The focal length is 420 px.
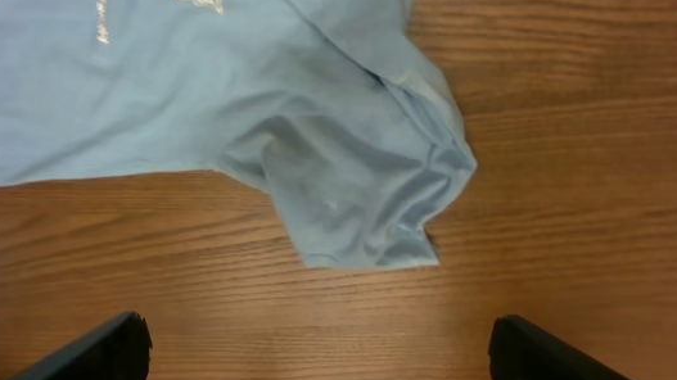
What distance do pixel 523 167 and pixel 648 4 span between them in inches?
5.00

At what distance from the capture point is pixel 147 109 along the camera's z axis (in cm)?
29.9

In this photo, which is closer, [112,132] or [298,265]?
[112,132]

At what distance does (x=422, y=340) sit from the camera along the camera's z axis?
37.4 centimetres

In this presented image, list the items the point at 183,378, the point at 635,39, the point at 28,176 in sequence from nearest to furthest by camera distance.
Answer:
the point at 635,39
the point at 28,176
the point at 183,378

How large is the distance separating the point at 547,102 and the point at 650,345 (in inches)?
9.59

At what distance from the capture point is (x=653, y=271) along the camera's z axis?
1.134 feet

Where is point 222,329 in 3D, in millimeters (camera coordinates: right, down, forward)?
(-105, 126, 372)

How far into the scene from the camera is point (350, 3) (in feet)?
0.896

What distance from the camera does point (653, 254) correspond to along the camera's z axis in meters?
0.340

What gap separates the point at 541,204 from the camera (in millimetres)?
326

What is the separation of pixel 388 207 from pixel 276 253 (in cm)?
10.0

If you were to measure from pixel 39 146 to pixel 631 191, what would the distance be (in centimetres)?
45.3

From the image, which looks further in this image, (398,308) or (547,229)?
(398,308)

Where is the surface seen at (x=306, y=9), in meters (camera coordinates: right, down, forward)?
(-0.022, -0.121, 0.275)

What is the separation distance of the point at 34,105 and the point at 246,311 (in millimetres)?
234

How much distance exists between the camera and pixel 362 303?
360 millimetres

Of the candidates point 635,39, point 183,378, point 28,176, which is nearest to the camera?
point 635,39

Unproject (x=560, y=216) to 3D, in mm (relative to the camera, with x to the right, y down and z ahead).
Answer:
(171, 20, 329)

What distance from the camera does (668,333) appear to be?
0.367 m

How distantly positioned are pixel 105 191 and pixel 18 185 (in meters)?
0.073

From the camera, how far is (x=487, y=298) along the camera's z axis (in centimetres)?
35.7
